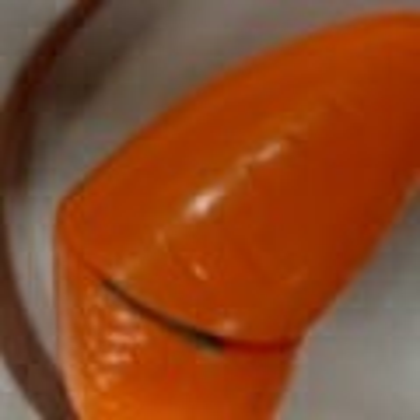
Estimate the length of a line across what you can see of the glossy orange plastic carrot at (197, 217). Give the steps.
Physical size ≈ 3.7 cm
Opposite edges: (61, 217), (393, 217)
Size in pixels = 393 - 61 = 332 px
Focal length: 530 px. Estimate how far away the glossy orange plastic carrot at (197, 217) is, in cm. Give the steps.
Distance = focal length × physical size / size in pixels = 530 × 3.7 / 332 = 5.9 cm
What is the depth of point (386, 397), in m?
0.102
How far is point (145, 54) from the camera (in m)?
0.081
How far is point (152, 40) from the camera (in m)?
0.080
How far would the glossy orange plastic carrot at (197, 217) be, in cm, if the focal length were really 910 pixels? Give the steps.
Distance = focal length × physical size / size in pixels = 910 × 3.7 / 332 = 10.1 cm
